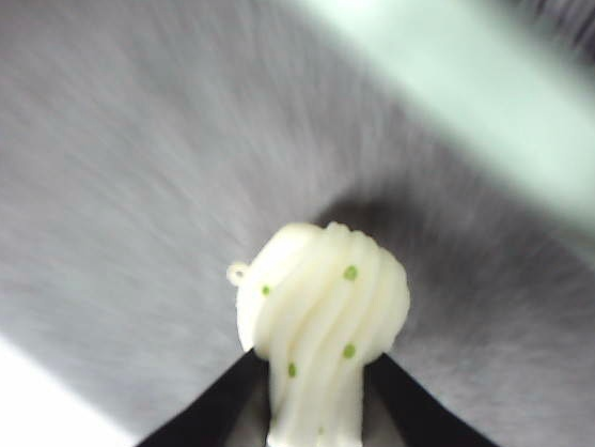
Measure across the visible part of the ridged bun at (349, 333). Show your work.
Real span: about 3.5 cm
Endpoints: (255, 352), (404, 323)
Span in the image = sqrt((404 - 255)^2 + (352 - 323)^2) = 152 px
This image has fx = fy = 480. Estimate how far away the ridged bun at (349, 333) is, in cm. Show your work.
Depth = focal length * real span / span in the image = 480 * 3.5 / 152 = 11.1 cm
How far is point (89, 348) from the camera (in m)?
0.164
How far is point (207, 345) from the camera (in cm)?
15.9
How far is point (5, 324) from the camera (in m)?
0.167
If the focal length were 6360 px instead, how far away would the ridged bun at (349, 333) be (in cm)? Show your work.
Depth = focal length * real span / span in the image = 6360 * 3.5 / 152 = 146.4 cm
